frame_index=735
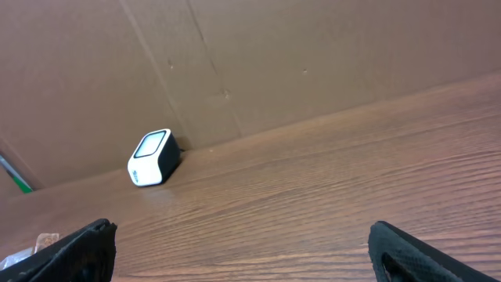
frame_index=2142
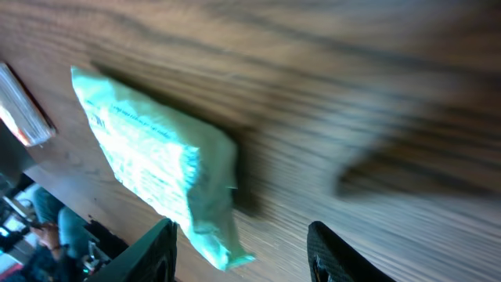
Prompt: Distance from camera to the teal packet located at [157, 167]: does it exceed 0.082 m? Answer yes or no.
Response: yes

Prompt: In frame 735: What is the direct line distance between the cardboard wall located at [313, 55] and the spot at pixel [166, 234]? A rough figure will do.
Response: Roughly 0.46 m in a straight line.

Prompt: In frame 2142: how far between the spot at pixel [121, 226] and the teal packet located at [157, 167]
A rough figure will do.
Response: My estimate is 0.30 m.

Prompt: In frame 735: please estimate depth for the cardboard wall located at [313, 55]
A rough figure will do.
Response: It's 0.55 m away.

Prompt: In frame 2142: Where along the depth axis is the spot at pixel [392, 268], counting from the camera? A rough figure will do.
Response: About 0.11 m from the camera.

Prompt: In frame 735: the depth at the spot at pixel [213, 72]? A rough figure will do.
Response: Maybe 0.60 m.

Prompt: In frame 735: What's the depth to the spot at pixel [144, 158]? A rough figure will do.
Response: 0.57 m.

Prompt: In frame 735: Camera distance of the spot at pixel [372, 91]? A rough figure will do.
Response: That's 0.57 m.

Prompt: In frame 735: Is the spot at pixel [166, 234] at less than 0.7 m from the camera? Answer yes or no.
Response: yes

